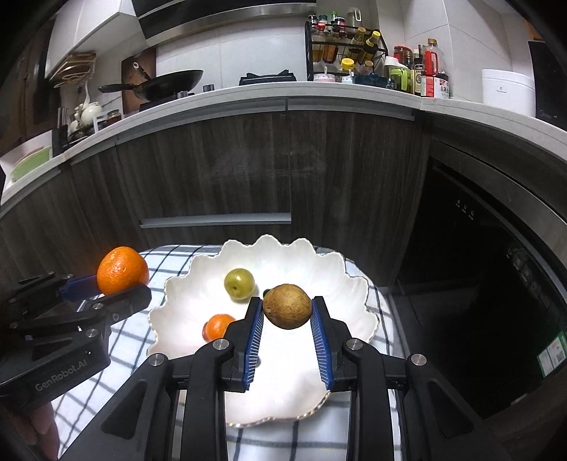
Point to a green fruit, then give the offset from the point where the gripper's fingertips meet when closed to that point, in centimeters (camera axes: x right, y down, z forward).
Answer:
(239, 283), offset (-6.9, 2.0, 18.3)

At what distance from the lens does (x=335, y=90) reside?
0.43 m

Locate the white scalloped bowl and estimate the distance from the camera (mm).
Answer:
(350, 301), 270 mm

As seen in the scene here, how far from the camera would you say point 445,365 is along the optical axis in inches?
15.61

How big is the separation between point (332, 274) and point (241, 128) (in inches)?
17.87

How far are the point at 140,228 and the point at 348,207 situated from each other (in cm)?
77.7

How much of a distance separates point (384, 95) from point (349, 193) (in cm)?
30.6

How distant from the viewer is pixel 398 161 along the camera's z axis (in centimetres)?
54.3

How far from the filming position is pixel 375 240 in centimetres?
71.1

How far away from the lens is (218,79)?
848 mm

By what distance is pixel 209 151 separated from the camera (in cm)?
56.1

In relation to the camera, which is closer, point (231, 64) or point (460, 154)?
point (460, 154)

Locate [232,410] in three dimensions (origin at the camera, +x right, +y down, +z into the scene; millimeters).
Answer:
(-54, 166, 169)

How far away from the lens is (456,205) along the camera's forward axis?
0.39m

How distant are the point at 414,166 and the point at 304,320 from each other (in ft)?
2.08

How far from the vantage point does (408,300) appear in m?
0.66

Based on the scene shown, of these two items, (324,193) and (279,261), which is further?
(324,193)

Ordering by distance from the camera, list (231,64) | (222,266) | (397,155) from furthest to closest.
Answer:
(231,64) > (397,155) > (222,266)

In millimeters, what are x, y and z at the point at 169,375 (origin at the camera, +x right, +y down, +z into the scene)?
(-42, 47, 61)

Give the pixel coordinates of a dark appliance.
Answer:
(496, 248)
